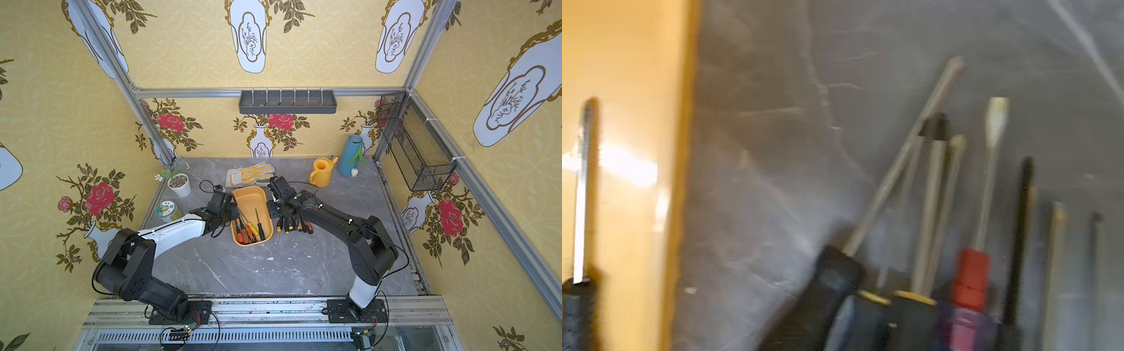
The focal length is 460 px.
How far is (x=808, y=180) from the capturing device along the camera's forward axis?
22.1 cm

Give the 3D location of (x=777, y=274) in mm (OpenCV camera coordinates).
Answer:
(-31, 42, 216)

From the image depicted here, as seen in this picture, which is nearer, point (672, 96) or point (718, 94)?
point (672, 96)

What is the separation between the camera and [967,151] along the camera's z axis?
232 millimetres

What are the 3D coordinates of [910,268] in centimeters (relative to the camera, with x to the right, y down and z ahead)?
(2.6, 3.7, 22.6)

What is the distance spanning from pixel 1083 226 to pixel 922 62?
0.092m

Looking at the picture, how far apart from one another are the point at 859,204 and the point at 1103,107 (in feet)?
0.362

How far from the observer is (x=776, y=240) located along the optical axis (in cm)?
21.7

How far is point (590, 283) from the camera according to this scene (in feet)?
0.596

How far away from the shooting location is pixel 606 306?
0.613 ft

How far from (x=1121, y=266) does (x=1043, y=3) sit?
11.0 cm

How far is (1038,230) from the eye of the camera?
0.768 feet

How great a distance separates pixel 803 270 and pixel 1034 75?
13.1 centimetres

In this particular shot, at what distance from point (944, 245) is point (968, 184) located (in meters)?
0.027

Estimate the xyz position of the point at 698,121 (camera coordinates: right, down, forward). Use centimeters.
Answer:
(-6.9, -2.4, 21.5)

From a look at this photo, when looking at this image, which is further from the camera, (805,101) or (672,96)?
(805,101)

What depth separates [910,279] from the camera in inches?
8.87

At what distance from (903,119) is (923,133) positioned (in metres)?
0.010

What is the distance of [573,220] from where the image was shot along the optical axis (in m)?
0.183

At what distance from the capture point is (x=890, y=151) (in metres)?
0.227
